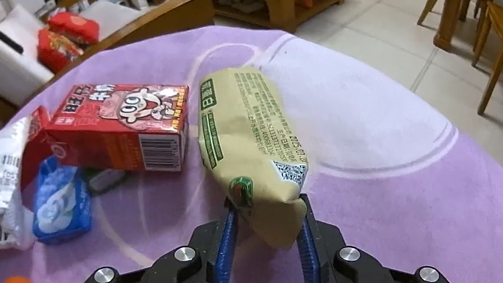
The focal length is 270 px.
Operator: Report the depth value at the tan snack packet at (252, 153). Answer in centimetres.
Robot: ~10.5 centimetres
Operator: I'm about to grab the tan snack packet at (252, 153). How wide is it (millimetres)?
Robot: ~38 millimetres
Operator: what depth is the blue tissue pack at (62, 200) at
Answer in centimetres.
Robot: ~13.6 centimetres
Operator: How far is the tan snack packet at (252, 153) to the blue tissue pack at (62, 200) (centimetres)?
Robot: ~13.6 centimetres
